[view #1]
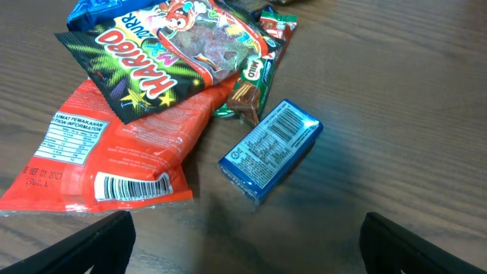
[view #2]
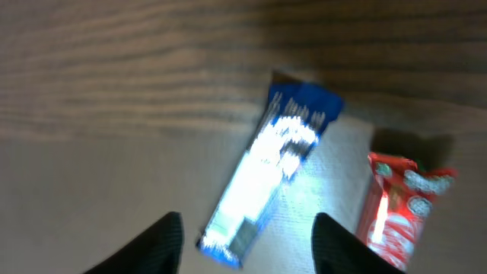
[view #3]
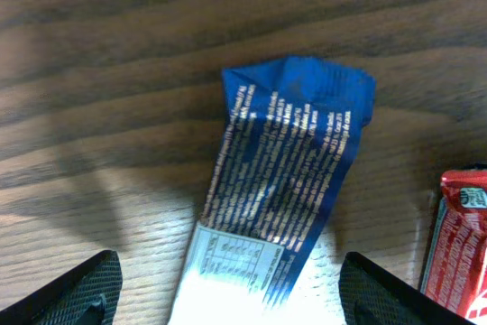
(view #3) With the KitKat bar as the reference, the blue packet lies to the left in the picture.
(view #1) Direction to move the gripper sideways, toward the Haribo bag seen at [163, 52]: left.
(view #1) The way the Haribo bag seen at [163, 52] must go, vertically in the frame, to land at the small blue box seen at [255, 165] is down.
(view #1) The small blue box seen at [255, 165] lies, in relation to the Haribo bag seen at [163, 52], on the right side of it in the image.
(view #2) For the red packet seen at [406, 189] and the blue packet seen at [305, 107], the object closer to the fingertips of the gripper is the blue packet.
